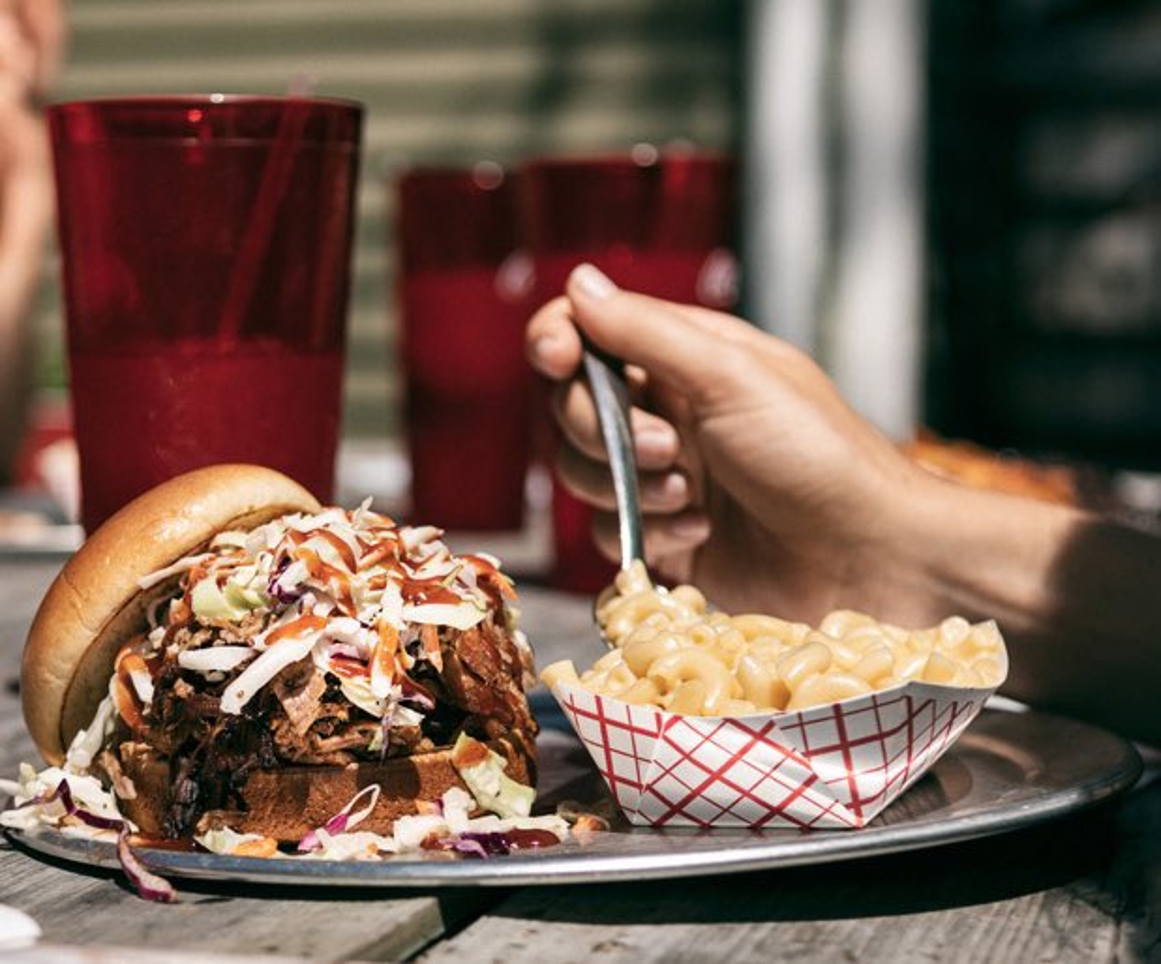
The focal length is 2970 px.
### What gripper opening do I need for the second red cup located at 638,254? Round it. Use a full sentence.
For the second red cup located at 638,254, the width is 9 cm.

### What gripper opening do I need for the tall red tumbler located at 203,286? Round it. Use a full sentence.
For the tall red tumbler located at 203,286, the width is 8 cm.

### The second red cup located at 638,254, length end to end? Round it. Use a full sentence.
The longest side of the second red cup located at 638,254 is approximately 19 cm.

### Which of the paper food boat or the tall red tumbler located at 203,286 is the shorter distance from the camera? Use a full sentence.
Looking at the paper food boat and the tall red tumbler located at 203,286, what sits nearer the lens is the paper food boat.

